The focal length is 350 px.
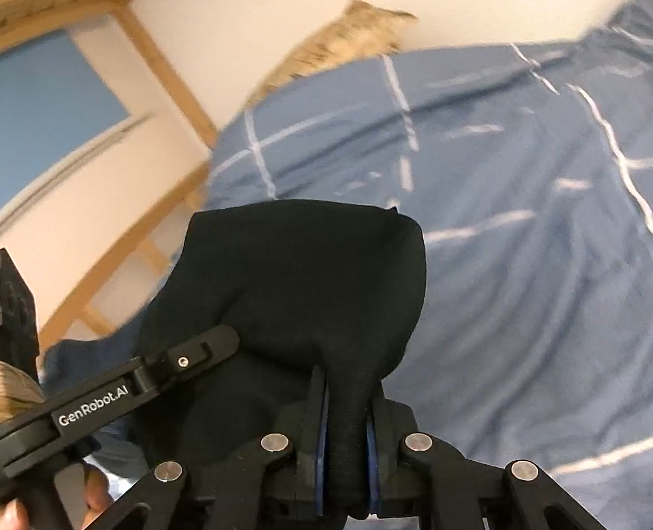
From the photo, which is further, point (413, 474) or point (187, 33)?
point (187, 33)

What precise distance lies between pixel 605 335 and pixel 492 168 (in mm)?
252

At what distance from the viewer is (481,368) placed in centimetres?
25.3

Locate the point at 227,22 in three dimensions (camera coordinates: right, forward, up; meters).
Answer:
(-0.361, 1.002, 0.867)

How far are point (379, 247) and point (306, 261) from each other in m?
0.033

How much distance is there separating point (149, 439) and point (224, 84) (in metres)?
1.340

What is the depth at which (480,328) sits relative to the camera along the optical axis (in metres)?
0.281

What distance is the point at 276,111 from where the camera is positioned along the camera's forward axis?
737mm

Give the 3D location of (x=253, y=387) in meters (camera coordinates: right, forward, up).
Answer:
(-0.029, 0.128, -0.047)

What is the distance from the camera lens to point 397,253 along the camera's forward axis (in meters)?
0.150

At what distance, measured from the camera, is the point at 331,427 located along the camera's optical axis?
0.302ft

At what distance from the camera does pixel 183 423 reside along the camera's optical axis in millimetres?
127

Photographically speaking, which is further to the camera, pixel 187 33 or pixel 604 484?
pixel 187 33

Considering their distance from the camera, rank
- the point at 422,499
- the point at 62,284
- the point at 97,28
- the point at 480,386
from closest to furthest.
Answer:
the point at 422,499, the point at 480,386, the point at 62,284, the point at 97,28

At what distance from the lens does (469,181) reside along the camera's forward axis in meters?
0.391

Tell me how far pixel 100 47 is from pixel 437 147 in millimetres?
1384

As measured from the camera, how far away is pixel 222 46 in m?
1.071

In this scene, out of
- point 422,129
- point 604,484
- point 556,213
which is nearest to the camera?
point 604,484

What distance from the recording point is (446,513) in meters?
0.050

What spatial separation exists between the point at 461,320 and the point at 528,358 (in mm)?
79

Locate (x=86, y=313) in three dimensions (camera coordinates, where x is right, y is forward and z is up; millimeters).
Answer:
(-650, 782, -123)

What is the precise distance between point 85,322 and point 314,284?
36.06 inches

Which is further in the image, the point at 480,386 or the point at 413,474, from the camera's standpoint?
the point at 480,386
